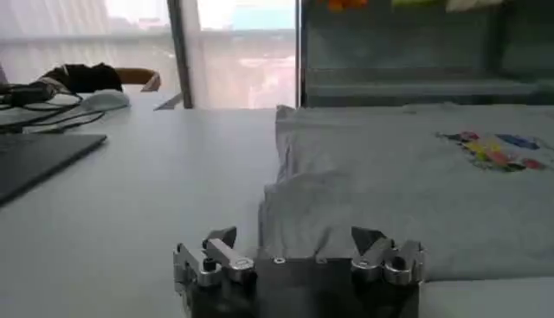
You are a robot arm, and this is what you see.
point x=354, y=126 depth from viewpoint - 51.3 cm.
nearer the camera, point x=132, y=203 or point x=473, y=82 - Point x=132, y=203.
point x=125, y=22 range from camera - 174.0 cm.
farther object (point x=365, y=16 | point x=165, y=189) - Point x=365, y=16.
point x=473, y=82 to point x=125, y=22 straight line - 191.5 cm.
